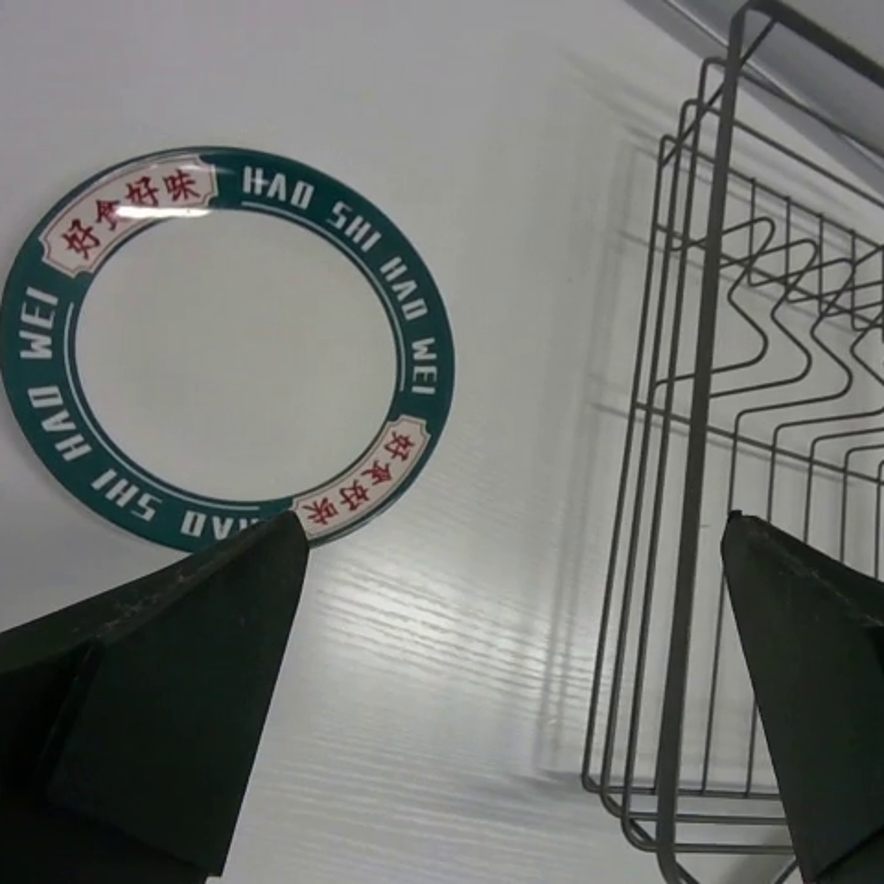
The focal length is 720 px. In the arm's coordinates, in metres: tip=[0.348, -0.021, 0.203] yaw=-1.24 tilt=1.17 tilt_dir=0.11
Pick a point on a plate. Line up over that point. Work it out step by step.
Plate: at (227, 341)
Going straight down, the gripper lands at: (320, 583)
Error right in the picture ≈ -0.047 m
Error up in the picture ≈ 0.102 m
Picture right, in the arm's axes = (cos(yaw), sin(yaw)) = (cos(-1.24), sin(-1.24)) = (0.325, -0.946)
Picture up, in the arm's axes = (-sin(yaw), cos(yaw)) = (0.946, 0.325)
Move = error right × picture right + error up × picture up = -0.047 × (0.325, -0.946) + 0.102 × (0.946, 0.325) = (0.081, 0.078) m
New position = tip + move = (0.348, -0.021) + (0.081, 0.078) = (0.429, 0.057) m
Distance to move = √(0.081² + 0.078²) = 0.112 m
Already lined up (within 0.02 m)? 0.112 ≥ 0.02, so no
